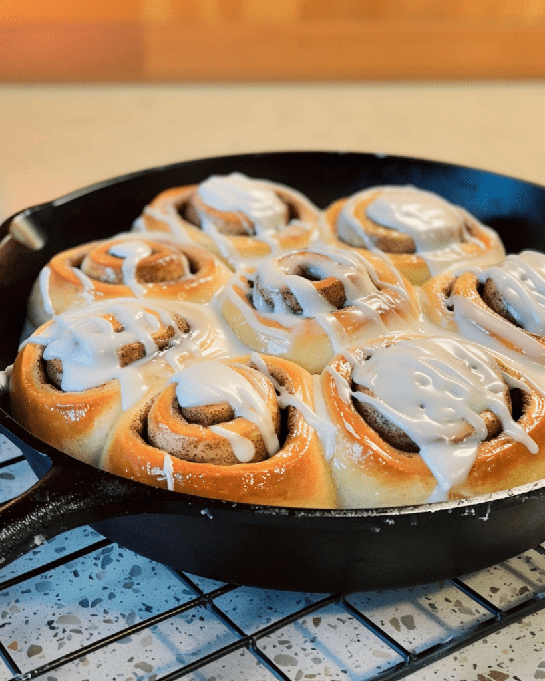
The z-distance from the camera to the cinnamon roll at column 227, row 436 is 48.2 cm.
